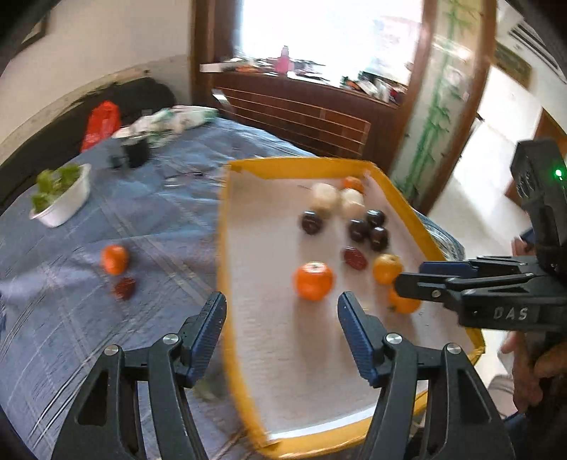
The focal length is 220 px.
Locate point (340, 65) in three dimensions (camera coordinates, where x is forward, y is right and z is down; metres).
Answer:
(0.782, 0.279, -0.839)

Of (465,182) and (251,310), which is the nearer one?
(251,310)

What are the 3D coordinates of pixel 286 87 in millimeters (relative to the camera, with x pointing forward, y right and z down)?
(837, 17, -699)

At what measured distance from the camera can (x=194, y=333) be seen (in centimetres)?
7.6

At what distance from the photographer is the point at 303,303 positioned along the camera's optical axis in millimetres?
199

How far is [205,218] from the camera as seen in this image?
0.906 feet

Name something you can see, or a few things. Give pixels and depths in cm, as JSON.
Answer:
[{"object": "blue worktop", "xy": [149, 212], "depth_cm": 27.1}, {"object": "dark red fruit", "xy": [124, 287], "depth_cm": 18.4}]

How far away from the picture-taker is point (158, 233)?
0.251 m

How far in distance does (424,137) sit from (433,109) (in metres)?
0.148

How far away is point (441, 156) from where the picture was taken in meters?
0.746

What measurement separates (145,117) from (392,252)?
62.1cm

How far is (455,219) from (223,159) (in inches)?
82.38

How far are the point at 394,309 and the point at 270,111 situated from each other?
106.8 cm

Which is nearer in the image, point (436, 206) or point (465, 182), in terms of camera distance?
point (436, 206)

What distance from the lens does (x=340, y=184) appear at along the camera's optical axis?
12.78 inches

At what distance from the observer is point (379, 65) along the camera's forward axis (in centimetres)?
66.6

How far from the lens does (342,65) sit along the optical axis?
776 millimetres

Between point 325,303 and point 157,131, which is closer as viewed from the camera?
point 325,303
